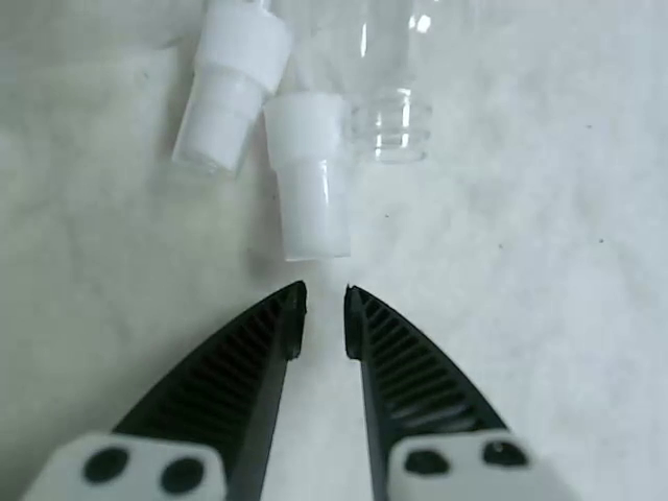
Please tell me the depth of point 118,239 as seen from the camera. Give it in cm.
13.1
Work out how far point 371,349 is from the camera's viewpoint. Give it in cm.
10.6
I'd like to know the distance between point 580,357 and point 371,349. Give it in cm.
8.5
